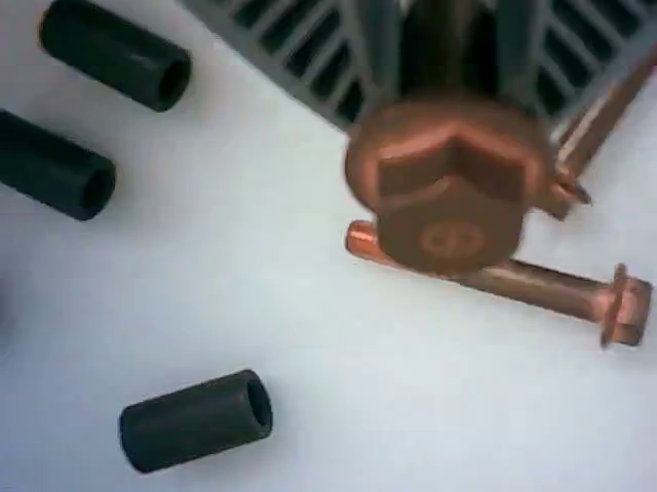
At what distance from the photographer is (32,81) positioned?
226 millimetres

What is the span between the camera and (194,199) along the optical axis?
0.784 feet

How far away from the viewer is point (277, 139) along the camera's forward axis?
242 millimetres

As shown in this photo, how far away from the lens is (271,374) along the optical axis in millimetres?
249

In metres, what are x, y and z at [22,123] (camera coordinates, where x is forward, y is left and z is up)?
(0.220, 0.139, 0.055)

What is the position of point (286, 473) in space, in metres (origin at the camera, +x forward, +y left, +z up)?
(0.251, 0.016, -0.125)

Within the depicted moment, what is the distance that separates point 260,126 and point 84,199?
92 millimetres

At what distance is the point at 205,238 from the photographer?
0.240 meters

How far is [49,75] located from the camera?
22.7cm

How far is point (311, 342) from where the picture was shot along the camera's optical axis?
9.88 inches

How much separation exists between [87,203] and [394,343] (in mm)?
174

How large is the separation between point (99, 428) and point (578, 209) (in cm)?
28.3

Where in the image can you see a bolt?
(450, 190)

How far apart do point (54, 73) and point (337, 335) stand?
0.194 m

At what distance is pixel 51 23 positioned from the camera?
21.2 cm
